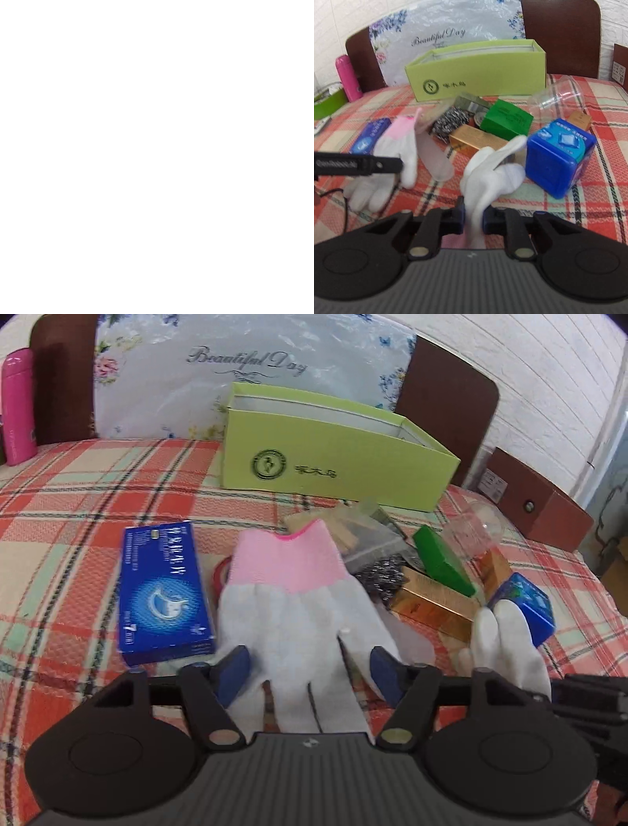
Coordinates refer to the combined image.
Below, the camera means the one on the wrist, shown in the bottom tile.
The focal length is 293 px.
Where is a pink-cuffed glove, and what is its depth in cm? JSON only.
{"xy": [290, 597], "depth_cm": 16.7}
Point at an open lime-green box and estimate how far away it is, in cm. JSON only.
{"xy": [334, 456], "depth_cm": 28.2}
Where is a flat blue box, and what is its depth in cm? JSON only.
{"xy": [165, 590], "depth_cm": 16.1}
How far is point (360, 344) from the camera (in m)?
0.322
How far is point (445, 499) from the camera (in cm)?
42.1
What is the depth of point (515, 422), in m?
0.445
